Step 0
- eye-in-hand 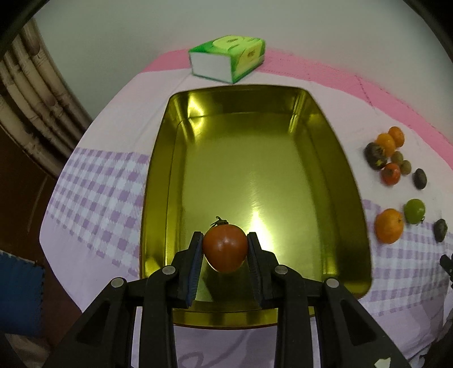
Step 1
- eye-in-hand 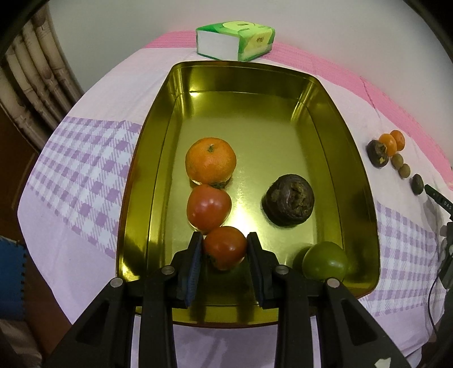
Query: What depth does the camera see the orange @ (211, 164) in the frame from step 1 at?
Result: Looking through the camera, the orange @ (211, 164) in the frame from step 1 is about 12.6 centimetres away.
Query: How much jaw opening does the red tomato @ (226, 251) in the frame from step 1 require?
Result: The red tomato @ (226, 251) in the frame from step 1 is roughly 2.6 centimetres across.
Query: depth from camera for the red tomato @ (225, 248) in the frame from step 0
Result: The red tomato @ (225, 248) in the frame from step 0 has a depth from the camera of 10.3 centimetres.
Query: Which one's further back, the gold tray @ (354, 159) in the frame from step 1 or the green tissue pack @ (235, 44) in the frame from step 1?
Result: Between the gold tray @ (354, 159) in the frame from step 1 and the green tissue pack @ (235, 44) in the frame from step 1, the object deeper in the scene is the green tissue pack.
